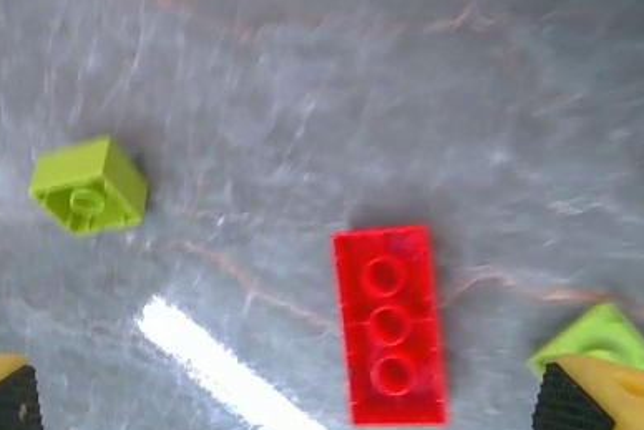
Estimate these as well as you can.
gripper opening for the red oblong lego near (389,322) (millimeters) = 31
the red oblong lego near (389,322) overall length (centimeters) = 6
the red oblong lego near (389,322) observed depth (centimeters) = 22
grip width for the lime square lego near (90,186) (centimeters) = 4
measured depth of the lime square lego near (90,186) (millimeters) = 244
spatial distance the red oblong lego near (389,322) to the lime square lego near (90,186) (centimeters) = 12
